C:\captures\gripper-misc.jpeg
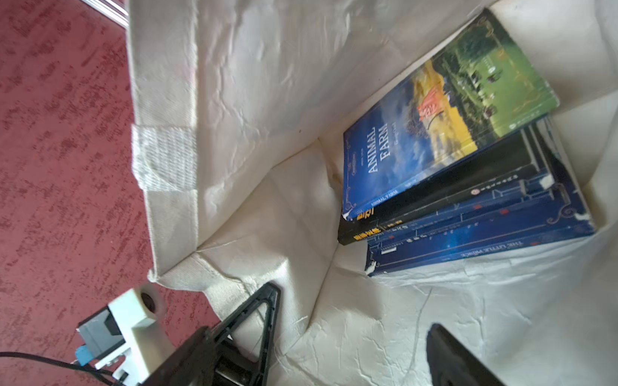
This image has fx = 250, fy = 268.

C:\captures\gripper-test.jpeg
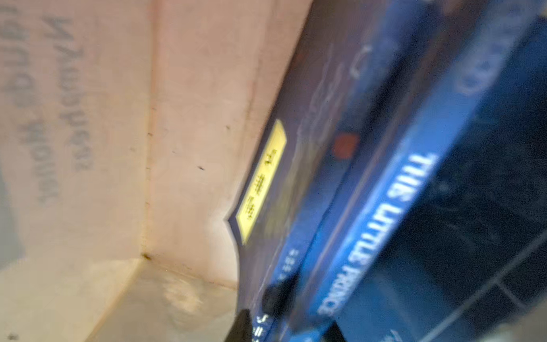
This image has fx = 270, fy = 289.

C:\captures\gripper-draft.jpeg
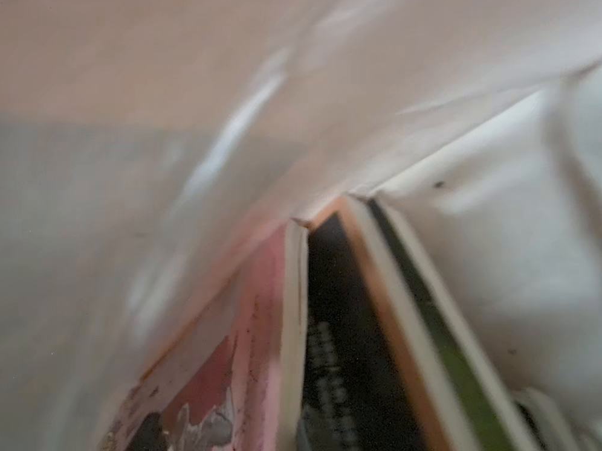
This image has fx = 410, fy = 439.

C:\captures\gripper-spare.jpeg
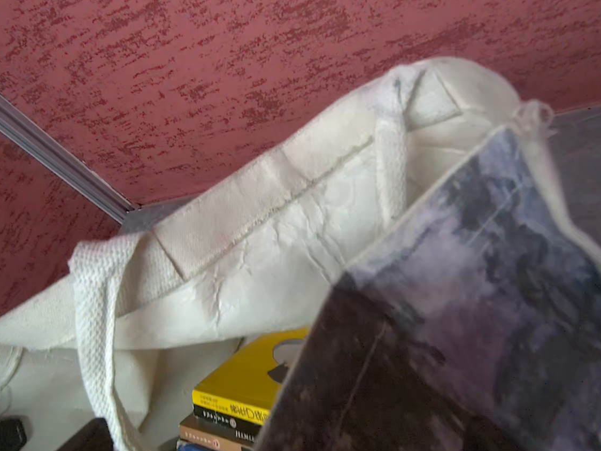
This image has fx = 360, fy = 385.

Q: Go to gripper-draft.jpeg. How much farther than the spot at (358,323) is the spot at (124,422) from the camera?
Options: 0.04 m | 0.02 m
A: 0.04 m
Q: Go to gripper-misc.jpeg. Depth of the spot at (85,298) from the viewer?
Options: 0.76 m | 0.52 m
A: 0.52 m
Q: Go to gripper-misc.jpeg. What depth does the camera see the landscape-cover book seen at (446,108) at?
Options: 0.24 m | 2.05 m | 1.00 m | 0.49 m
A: 0.24 m
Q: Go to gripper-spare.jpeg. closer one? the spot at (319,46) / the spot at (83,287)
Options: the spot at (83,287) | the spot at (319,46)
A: the spot at (83,287)
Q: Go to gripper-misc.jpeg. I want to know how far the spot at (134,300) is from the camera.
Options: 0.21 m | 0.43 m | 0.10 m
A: 0.21 m
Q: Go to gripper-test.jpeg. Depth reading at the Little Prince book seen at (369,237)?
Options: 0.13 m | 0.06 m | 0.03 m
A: 0.06 m
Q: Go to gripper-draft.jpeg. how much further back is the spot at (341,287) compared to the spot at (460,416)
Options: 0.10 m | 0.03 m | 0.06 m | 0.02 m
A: 0.03 m
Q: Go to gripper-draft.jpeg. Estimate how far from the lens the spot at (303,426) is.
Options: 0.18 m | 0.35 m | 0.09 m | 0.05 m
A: 0.09 m
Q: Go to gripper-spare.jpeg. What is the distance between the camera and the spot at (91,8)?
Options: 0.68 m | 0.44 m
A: 0.44 m
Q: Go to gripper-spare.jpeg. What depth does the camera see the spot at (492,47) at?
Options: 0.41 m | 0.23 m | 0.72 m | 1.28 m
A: 0.41 m
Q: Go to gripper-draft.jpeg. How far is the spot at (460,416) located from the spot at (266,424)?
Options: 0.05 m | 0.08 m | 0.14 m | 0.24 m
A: 0.05 m
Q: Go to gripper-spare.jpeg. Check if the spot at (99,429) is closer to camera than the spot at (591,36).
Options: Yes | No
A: Yes
